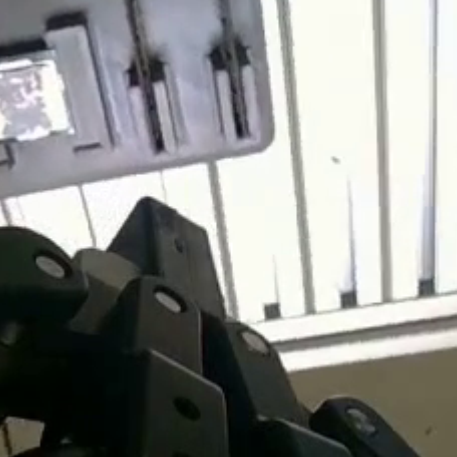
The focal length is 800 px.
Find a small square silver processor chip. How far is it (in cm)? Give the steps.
Pixel: (23, 89)
Edges: (15, 58), (31, 139)
Size in pixels = sqrt((31 - 15)**2 + (139 - 58)**2) = 83 px
Actual size ~ 3.4 cm
Depth = focal length * actual size / size in pixels = 800 * 3.4 / 83 = 32.8 cm
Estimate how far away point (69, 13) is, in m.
0.326
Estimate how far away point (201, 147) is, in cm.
35.6
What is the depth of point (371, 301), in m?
0.410
